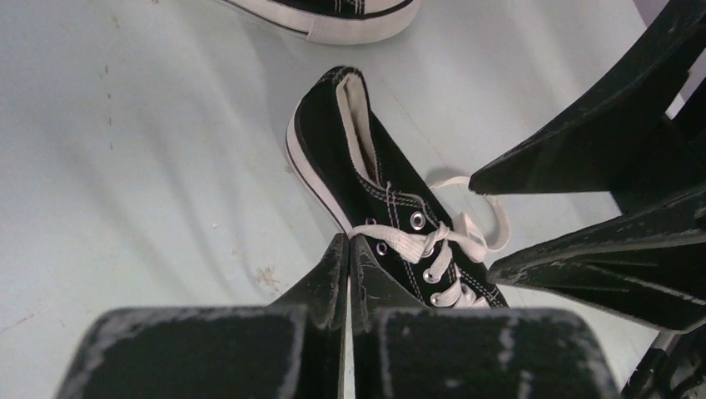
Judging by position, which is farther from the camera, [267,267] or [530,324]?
[267,267]

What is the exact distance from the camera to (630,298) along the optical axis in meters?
0.153

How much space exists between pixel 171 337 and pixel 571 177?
0.682 feet

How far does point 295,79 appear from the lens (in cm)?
25.6

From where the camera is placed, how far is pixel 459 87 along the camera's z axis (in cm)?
32.2

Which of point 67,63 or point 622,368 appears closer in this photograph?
point 67,63

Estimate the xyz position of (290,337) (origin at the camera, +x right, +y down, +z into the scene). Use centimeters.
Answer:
(-0.6, 1.3, 3.3)

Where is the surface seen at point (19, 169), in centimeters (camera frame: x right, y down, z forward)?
(-17.2, -1.6, 18.2)

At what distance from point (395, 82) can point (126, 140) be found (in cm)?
19.6

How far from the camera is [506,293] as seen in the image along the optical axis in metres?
0.298

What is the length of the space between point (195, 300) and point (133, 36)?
0.539 ft

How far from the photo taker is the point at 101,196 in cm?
19.4

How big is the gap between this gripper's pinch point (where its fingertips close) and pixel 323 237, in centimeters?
9.5

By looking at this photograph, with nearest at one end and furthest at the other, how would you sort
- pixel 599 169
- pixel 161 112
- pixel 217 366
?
pixel 217 366 → pixel 599 169 → pixel 161 112

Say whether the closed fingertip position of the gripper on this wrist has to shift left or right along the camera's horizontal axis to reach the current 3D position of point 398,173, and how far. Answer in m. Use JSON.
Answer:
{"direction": "right", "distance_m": 0.030}

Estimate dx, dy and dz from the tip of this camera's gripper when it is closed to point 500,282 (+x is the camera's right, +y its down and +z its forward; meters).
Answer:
(0.069, 0.020, 0.014)

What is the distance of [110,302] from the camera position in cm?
18.7

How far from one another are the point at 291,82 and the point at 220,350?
9.67 inches

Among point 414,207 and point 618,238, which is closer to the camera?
point 618,238

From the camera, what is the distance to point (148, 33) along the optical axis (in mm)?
220

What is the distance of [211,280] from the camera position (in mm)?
209

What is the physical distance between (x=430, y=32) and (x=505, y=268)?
0.244m

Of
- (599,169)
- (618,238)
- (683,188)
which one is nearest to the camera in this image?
(618,238)

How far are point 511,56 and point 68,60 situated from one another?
36.5cm

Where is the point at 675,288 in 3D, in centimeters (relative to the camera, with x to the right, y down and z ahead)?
(12.5, 3.4, 13.9)

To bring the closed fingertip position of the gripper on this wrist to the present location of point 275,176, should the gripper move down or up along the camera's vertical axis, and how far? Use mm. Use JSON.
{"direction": "up", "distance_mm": 33}

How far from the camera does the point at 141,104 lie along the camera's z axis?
0.211 m
